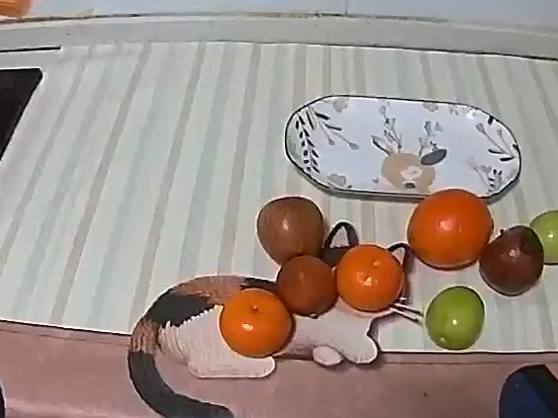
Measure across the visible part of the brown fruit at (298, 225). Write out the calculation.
Actual size: about 6.6 cm
Endpoints: (258, 237), (323, 218)
Size in pixels = sqrt((323 - 258)^2 + (237 - 218)^2) = 68 px
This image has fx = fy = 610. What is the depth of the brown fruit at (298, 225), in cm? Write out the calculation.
Distance from the camera = focal length * actual size / size in pixels = 610 * 6.6 / 68 = 59.2 cm
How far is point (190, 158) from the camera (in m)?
0.71
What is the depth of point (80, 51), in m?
0.86
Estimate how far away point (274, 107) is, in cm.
75.9
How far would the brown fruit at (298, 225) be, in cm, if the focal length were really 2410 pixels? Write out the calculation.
Distance from the camera = focal length * actual size / size in pixels = 2410 * 6.6 / 68 = 233.9 cm
